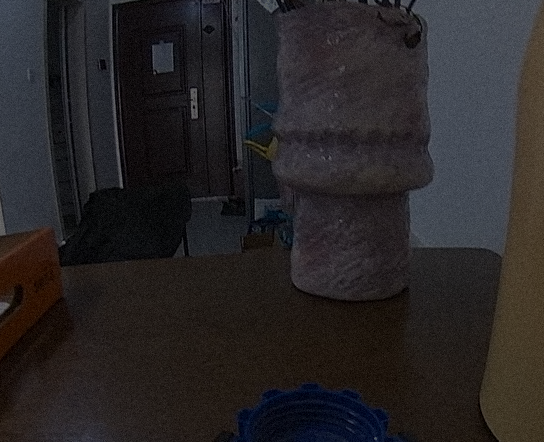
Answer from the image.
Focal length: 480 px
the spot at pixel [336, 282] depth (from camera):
0.38 metres
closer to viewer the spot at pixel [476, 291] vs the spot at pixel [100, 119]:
the spot at pixel [476, 291]
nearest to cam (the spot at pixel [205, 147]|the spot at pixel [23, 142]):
the spot at pixel [23, 142]
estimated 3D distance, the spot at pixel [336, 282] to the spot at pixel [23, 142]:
3.03 metres
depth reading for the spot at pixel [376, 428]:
0.13 metres
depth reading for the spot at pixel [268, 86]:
2.85 metres
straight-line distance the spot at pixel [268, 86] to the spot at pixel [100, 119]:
2.02 metres
